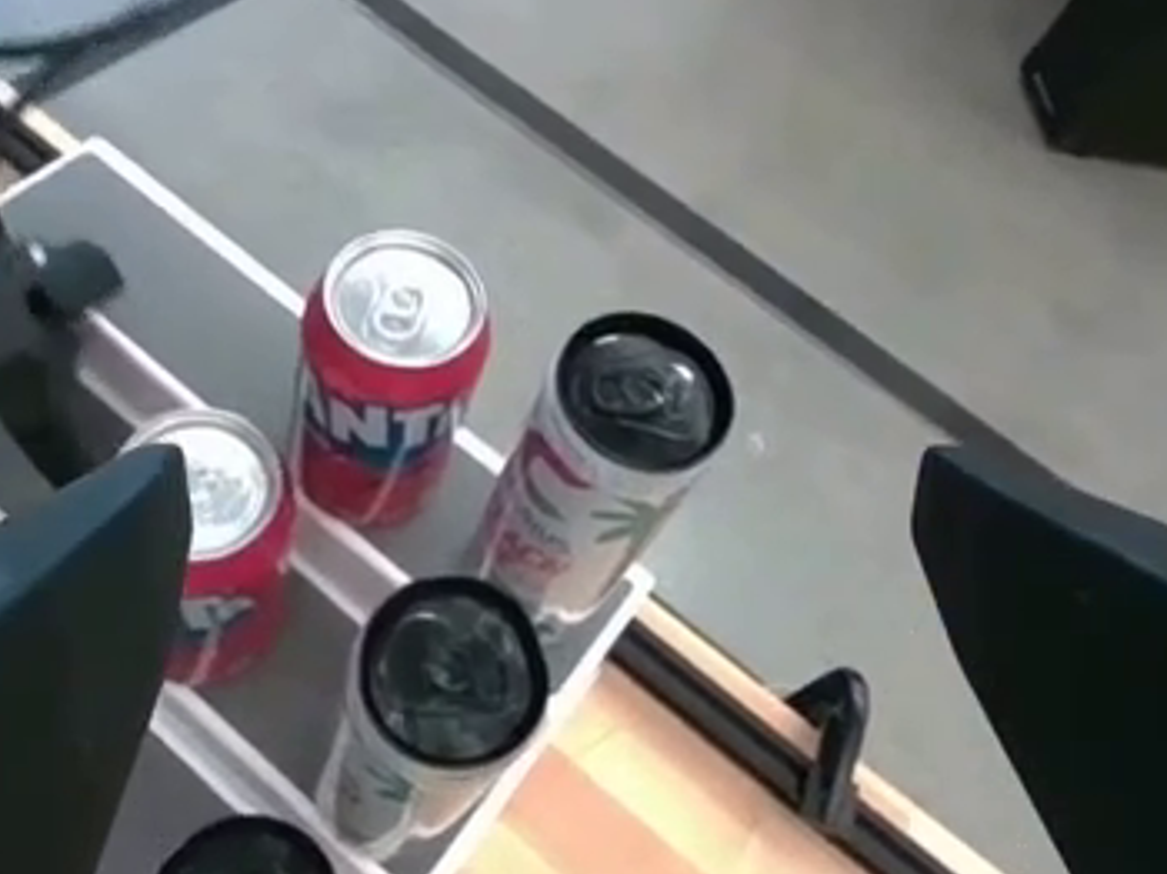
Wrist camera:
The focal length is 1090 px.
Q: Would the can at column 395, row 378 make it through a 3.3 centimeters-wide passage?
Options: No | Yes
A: No
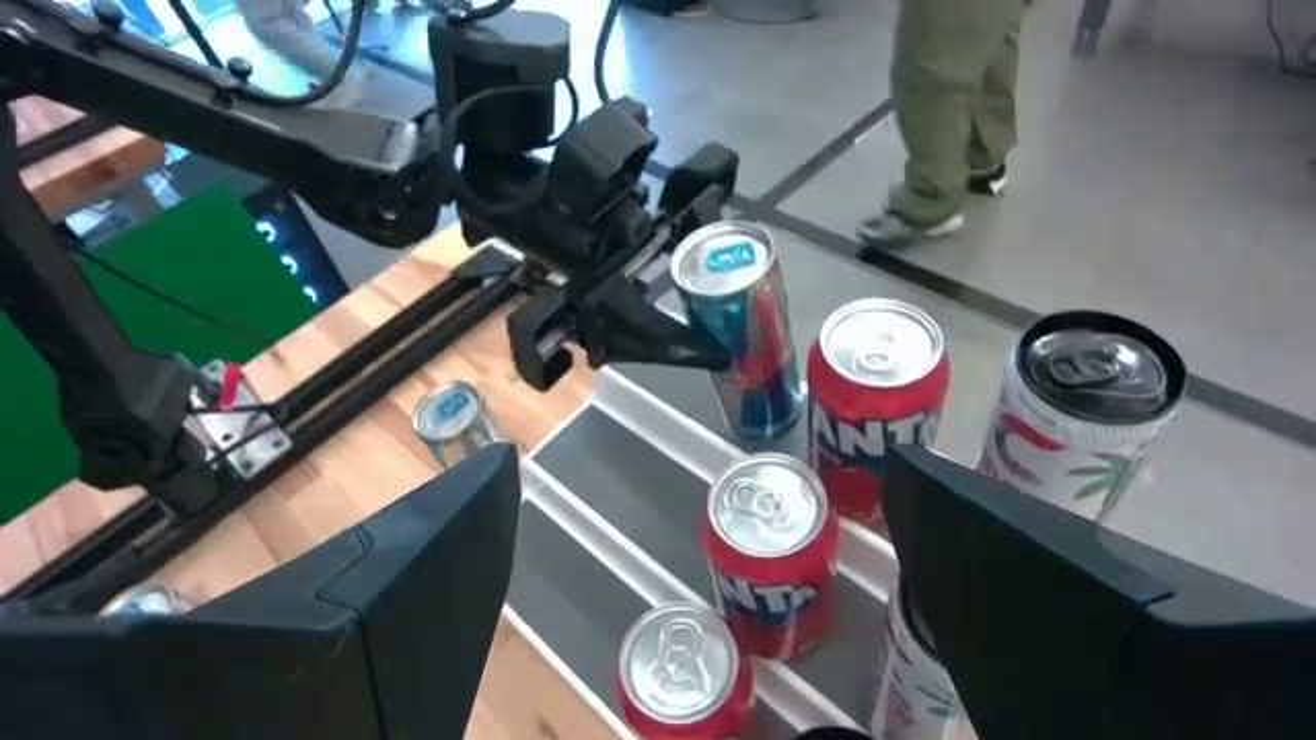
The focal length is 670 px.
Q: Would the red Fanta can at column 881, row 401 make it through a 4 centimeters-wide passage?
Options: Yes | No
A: No
